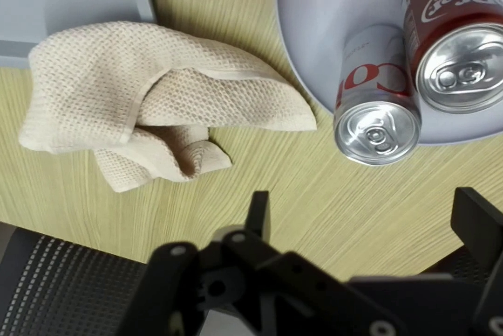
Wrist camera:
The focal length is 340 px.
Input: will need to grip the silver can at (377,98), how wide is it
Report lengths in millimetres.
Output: That'd be about 48 millimetres.
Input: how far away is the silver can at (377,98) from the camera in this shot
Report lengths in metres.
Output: Roughly 0.201 metres.
